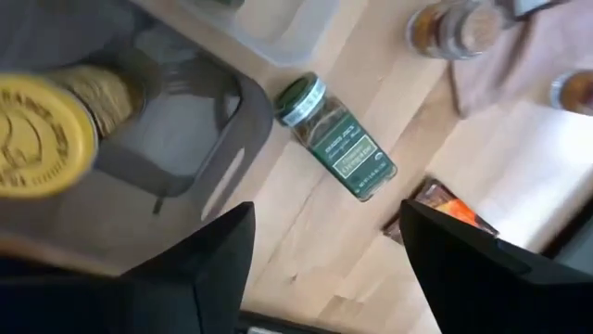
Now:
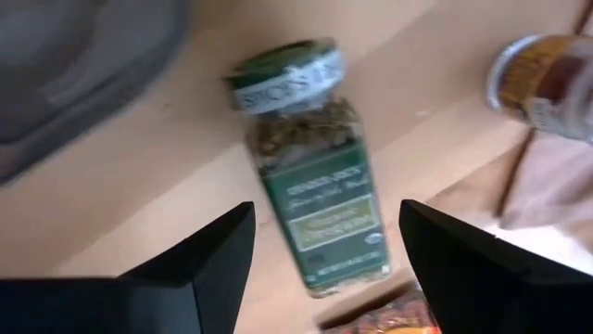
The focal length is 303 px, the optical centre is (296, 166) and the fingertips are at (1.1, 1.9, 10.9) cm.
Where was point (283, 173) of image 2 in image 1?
[318, 144]
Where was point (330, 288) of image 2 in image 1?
[369, 192]
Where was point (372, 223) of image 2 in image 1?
[374, 148]
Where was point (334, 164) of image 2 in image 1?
[340, 129]
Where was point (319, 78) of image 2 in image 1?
[316, 96]
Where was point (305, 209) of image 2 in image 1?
[337, 156]
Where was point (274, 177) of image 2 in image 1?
[315, 148]
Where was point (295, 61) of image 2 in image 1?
[303, 94]
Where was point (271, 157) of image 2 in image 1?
[309, 140]
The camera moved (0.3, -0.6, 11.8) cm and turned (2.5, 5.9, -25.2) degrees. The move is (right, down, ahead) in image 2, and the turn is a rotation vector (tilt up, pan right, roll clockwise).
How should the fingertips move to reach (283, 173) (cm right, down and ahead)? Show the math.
Match in image 1: (318, 144)
Lens distortion: small, but the parallax is too slight for a reliable depth
Estimated depth ≈ 11.3 cm
Right of the camera = (x - centre x) × depth / focal length = (283 - 296) × 11.3 / 303 = -0.5 cm
Down from the camera = (y - centre y) × depth / focal length = (173 - 166) × 11.3 / 303 = 0.3 cm
Offset = (right, down, depth) - fingertips = (-0.5, 0.3, 11.3) - (1.1, 1.9, 10.9) = (-1.6, -1.6, 0.4) cm
Is that point where the fingertips would close? maybe
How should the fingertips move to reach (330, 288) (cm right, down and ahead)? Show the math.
Match in image 1: (369, 192)
Lens distortion: small
Without the rotation = (369, 192) rotated by (-2.5, -5.9, 25.2) degrees = (317, 226)
Shift in y = 226 - 288 = -62 px
Pixels from centre = 226 - 166 = 60 px
Depth = (focal length × move down - pixels from centre × move ahead) / shift = (303 × (-0.6) - 60 × 11.8) / (-62) = (-181.8 - 708) / (-62) = -889.8 / (-62) = 14.4 cm
Right of the camera = (x - centre x) × depth / focal length = (330 - 296) × 14.4 / 303 = 1.6 cm
Down from the camera = (y - centre y) × depth / focal length = (288 - 166) × 14.4 / 303 = 5.8 cm
Offset = (right, down, depth) - fingertips = (1.6, 5.8, 14.4) - (1.1, 1.9, 10.9) = (0.5, 3.9, 3.5) cm
Is that point where the fingertips would close? no
